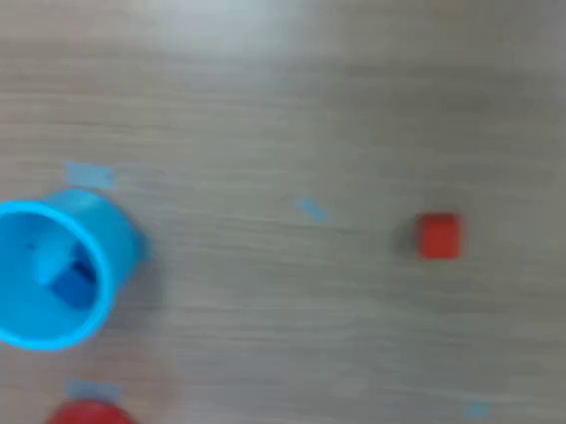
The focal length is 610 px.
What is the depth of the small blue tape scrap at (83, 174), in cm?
42.3
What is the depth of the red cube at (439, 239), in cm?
43.8
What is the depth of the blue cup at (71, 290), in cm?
42.5
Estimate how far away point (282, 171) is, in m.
0.43
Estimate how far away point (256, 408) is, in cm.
49.3
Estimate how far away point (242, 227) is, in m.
0.44
